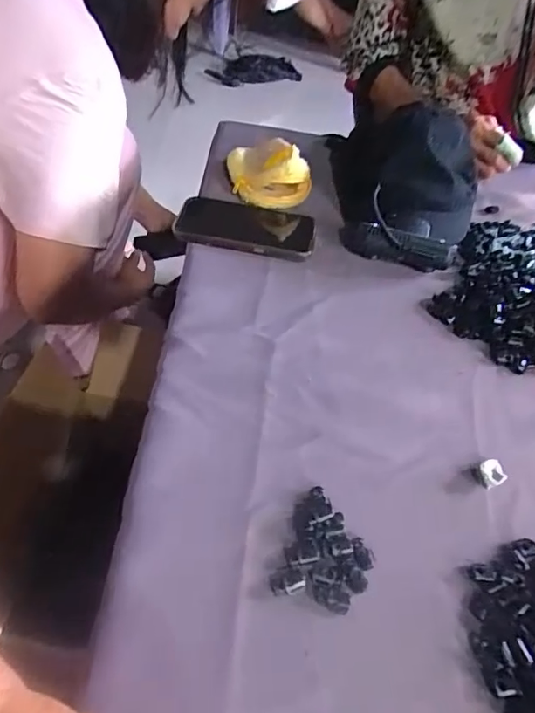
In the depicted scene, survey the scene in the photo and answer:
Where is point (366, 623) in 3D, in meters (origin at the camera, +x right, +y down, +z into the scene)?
(0.061, 0.163, 0.324)

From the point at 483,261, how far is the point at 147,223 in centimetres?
68.7

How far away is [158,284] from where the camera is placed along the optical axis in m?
1.175

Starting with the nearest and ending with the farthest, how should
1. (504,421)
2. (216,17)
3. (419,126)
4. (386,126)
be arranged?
(504,421) → (419,126) → (386,126) → (216,17)

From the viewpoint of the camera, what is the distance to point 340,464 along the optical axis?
396 millimetres

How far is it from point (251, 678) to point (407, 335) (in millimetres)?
316

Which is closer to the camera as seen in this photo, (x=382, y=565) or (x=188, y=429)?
(x=382, y=565)

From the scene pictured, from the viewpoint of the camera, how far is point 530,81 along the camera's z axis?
2.251 ft

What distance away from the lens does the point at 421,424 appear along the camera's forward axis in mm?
429

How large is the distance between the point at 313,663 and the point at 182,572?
0.309ft

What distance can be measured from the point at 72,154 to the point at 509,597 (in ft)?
2.078

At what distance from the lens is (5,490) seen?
2.061 feet

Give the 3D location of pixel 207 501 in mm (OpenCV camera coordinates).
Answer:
(-42, 101, 368)

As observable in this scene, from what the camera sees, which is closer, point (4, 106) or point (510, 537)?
point (510, 537)

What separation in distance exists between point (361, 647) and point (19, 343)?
93.6cm

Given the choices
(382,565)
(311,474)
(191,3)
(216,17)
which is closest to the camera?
(382,565)

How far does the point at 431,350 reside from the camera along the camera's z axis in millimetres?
490

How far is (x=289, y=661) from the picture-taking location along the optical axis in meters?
0.307

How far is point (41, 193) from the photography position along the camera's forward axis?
64.2 centimetres

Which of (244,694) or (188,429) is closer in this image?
(244,694)

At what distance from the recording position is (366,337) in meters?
0.487

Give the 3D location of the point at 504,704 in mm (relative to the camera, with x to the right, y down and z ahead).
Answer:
(135, 199, 305)

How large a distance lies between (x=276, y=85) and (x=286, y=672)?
211.1cm
